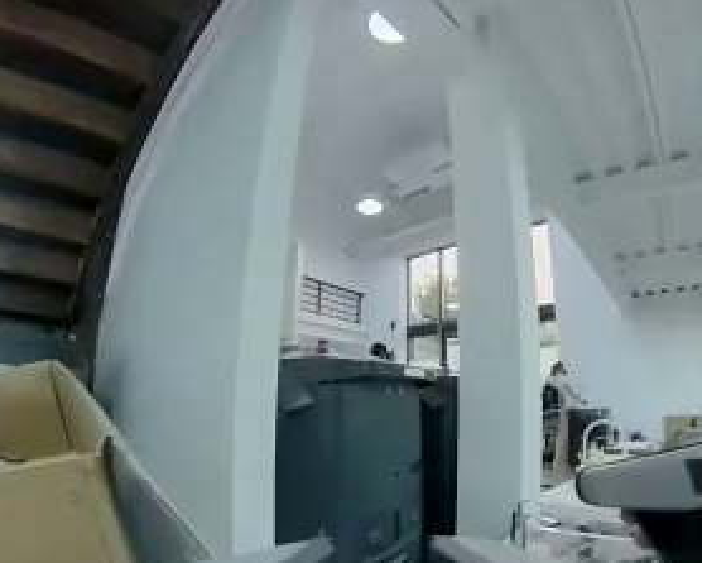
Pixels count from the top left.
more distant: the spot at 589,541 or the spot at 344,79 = spot at 344,79
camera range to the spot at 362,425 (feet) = 3
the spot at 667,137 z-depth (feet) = 7
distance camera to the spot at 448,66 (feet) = 5
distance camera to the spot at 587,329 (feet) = 17
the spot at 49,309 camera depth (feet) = 6
